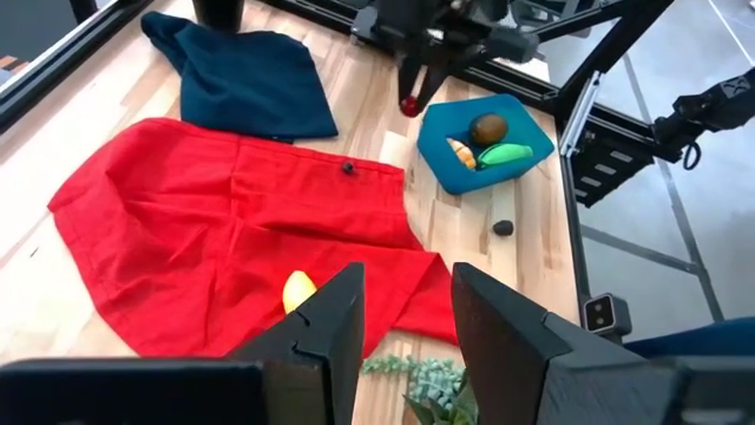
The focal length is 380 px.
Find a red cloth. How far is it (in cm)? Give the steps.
Pixel: (197, 210)
Opposite edges: (64, 238), (413, 236)
Size in pixels = √((413 - 64)² + (238 - 236)²) = 349 px
Actual size ≈ 37.2 cm
Distance from the camera = focal length × actual size / size in pixels = 380 × 37.2 / 349 = 40.5 cm
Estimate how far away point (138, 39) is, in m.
0.54
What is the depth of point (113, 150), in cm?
41.0
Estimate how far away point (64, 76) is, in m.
0.47
